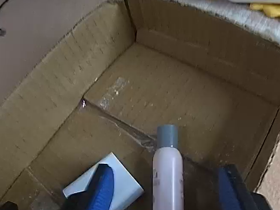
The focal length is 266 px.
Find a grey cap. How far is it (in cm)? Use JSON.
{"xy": [167, 182], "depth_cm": 16.6}
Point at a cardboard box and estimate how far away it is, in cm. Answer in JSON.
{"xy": [44, 100], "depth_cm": 19.6}
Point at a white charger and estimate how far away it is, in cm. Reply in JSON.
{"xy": [128, 188], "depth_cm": 16.4}
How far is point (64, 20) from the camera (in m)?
0.30
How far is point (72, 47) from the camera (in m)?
0.20
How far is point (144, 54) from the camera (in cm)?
24.8
